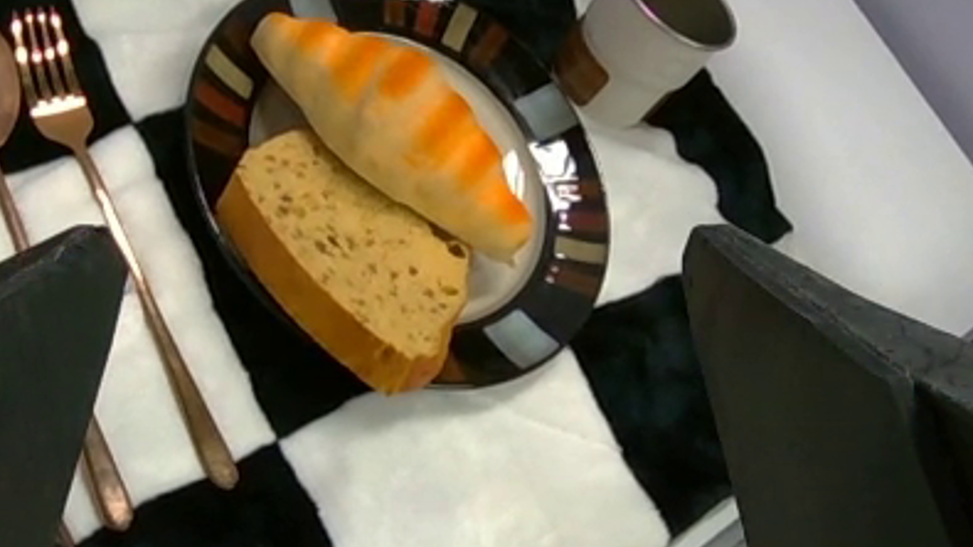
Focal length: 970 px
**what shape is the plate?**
the plate is round.

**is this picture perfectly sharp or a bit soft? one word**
soft

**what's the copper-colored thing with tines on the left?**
a fork

**How big is the sideways gap from the hand to the plate near (565,250), and which way, in inches?**
2.8 inches to the right.

**If the end effector travels 3 inches straight along where it's pointed, does it stop short of the plate near (565,250)? Return a boolean.**
True

